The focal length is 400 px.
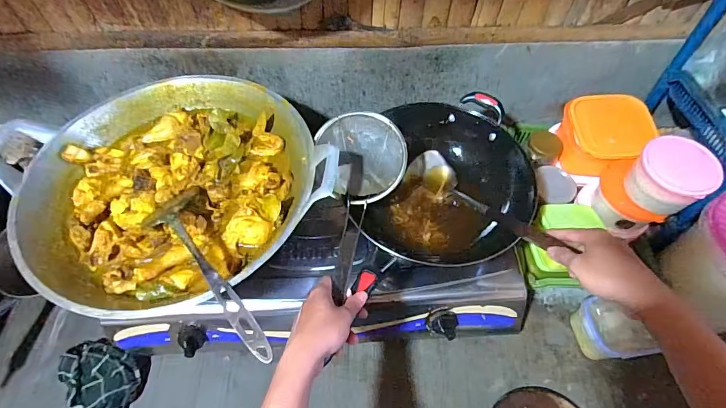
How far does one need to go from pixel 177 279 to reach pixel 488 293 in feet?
1.600

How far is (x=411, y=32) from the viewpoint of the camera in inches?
28.63

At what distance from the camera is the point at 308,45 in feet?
2.402

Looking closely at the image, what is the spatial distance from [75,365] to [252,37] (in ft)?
2.088

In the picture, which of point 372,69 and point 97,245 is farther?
point 372,69

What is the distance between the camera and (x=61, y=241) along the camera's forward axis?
597 millimetres

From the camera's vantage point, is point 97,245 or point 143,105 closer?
point 97,245

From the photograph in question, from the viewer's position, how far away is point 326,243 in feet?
2.326

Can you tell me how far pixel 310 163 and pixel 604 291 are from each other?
1.343ft

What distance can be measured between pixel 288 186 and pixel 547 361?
55.0 centimetres

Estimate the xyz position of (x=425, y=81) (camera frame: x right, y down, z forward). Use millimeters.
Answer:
(126, -247, 814)

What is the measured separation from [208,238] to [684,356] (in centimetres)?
58.3

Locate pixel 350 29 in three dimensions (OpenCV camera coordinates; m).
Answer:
(-0.022, -0.308, 0.712)

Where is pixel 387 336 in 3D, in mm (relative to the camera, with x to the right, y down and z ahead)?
(44, 244, 741)

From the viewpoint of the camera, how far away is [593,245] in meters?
0.443

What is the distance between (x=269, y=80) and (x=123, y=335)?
1.709 ft

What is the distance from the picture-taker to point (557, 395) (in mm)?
669

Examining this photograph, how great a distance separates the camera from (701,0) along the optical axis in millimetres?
679

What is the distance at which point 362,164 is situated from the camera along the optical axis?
2.136ft

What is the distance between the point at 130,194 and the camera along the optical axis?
0.629 meters

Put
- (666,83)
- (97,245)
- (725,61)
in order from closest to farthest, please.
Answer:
(97,245) → (725,61) → (666,83)

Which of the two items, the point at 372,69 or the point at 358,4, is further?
the point at 372,69

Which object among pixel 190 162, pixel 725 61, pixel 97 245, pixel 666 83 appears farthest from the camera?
pixel 666 83
